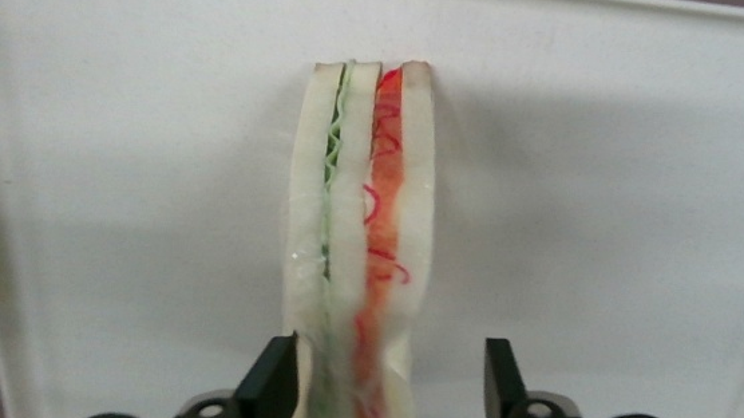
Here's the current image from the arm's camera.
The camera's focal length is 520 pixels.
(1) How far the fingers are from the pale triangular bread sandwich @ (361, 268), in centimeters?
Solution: about 3.7 centimeters
